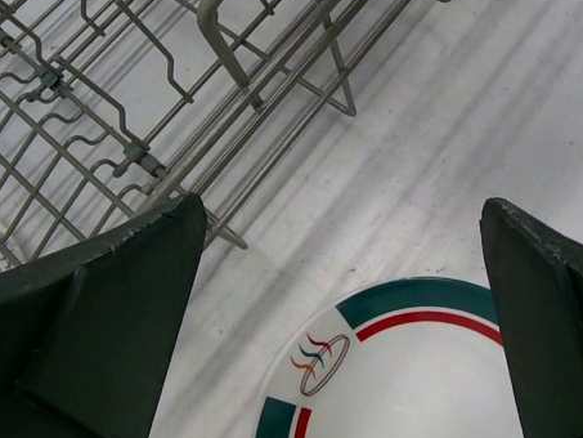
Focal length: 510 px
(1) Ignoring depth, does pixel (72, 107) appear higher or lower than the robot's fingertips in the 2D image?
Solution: Higher.
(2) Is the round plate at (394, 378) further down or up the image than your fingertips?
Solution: Down.
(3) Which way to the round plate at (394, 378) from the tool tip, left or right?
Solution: Right.
